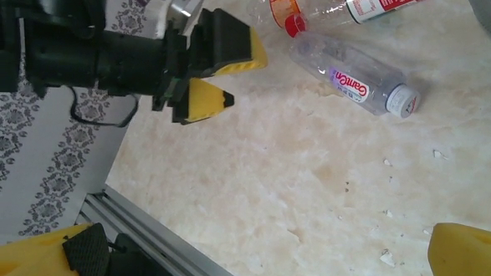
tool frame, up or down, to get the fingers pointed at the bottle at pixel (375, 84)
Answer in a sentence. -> For pointing at the bottle at pixel (375, 84), the required vertical shift in the gripper's frame is down.
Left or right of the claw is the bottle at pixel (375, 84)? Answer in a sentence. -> To center on the bottle at pixel (375, 84), the arm must translate right.
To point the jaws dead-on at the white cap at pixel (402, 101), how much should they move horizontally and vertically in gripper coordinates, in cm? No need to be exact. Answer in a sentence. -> The in-plane displacement from the gripper axis to the white cap at pixel (402, 101) amounts to 14cm right and 6cm down.
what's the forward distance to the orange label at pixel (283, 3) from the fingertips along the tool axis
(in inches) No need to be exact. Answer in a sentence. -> The along-axis distance from the fingertips to the orange label at pixel (283, 3) works out to 17in.
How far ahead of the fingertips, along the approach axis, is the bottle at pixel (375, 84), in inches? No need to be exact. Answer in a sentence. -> Measured along the approach axis, the fingertips are short of the bottle at pixel (375, 84) by 10in.
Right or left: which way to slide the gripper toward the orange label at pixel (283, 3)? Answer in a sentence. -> To line up with the orange label at pixel (283, 3), the gripper must shift right.
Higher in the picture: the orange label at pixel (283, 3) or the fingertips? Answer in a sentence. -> The orange label at pixel (283, 3) is higher in the picture.
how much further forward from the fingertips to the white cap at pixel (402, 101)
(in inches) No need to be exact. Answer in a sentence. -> Only counting the approach direction, the white cap at pixel (402, 101) is forward of the fingertip plane by 9in.
